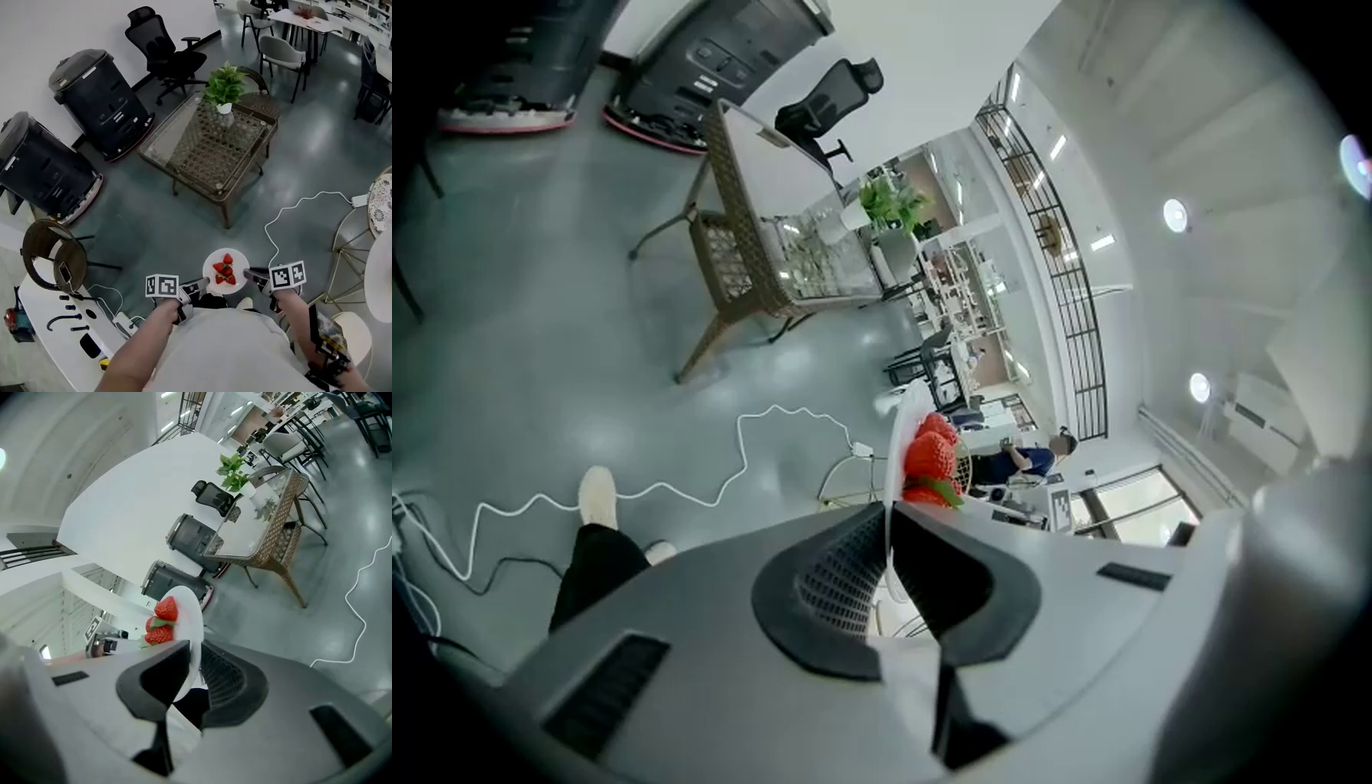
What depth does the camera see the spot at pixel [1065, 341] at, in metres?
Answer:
I'd say 4.03 m.
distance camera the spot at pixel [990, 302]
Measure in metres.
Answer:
The camera is 4.61 m from the spot at pixel [990, 302].
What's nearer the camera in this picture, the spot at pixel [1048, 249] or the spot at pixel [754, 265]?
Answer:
The nearer one is the spot at pixel [754, 265].
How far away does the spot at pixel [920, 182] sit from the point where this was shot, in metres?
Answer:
Looks like 4.79 m.
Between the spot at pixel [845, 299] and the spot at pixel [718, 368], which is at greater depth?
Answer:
Probably the spot at pixel [718, 368].
